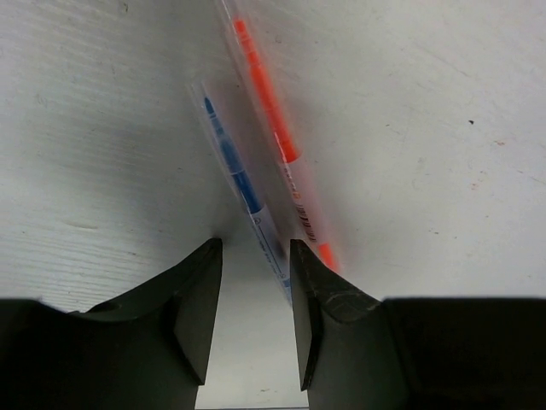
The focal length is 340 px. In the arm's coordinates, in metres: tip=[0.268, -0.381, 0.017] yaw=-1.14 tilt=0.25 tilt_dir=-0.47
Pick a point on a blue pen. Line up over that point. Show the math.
Blue pen: pixel (229, 162)
Going straight down, the gripper lands at: (253, 241)
Offset right in the image ≈ -0.008 m
Offset up in the image ≈ 0.044 m
Image right, in the arm's axes = (cos(yaw), sin(yaw)) = (cos(-1.14), sin(-1.14)) = (0.418, -0.909)
Image up, in the arm's axes = (-sin(yaw), cos(yaw)) = (0.909, 0.418)
Move = offset right * image right + offset up * image up = -0.008 * (0.418, -0.909) + 0.044 * (0.909, 0.418) = (0.037, 0.026) m
New position = tip + move = (0.268, -0.381) + (0.037, 0.026) = (0.305, -0.355) m
Distance to move = sqrt(0.037^2 + 0.026^2) = 0.045 m
Lined up before moving (within 0.02 m)? 0.045 >= 0.02, so no
